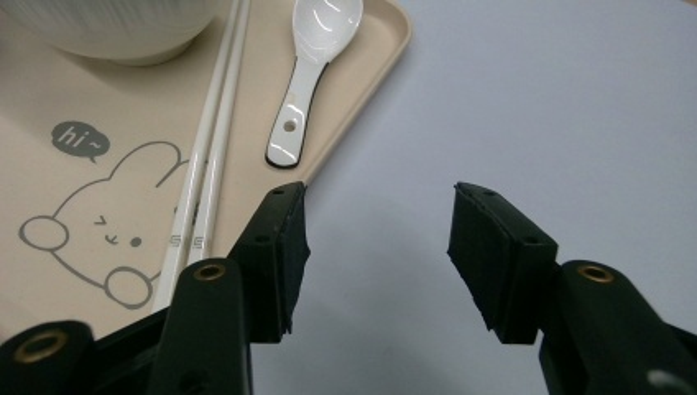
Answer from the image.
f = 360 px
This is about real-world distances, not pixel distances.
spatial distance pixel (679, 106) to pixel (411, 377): 25 centimeters
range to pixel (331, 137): 19 centimeters
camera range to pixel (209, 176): 17 centimeters
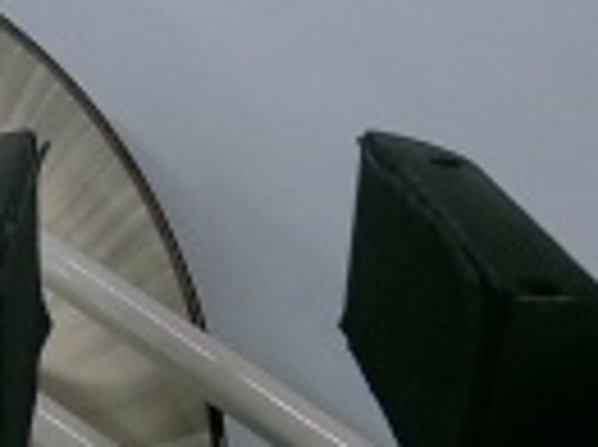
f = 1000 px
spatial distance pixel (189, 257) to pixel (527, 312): 11 centimeters
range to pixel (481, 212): 9 centimeters
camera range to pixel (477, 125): 21 centimeters
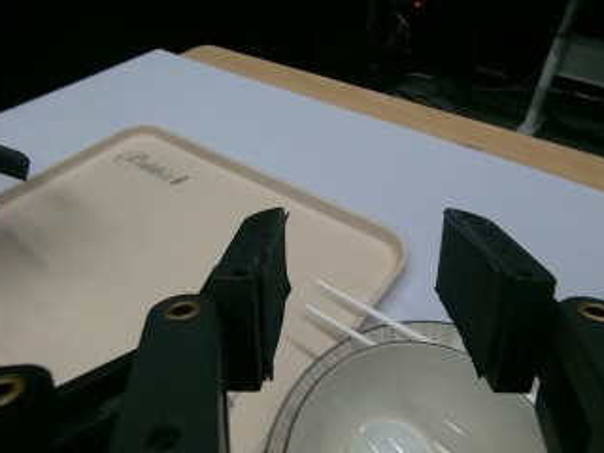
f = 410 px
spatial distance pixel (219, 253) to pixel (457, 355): 22 centimeters
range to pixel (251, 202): 40 centimeters
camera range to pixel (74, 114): 56 centimeters
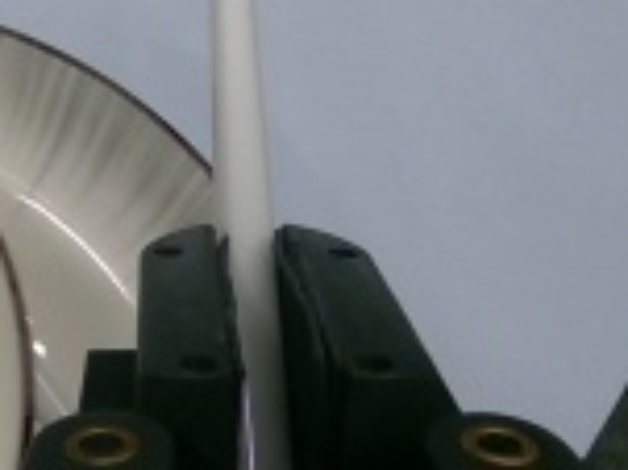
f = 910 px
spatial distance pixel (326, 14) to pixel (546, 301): 9 centimeters
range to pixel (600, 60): 27 centimeters
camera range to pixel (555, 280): 23 centimeters
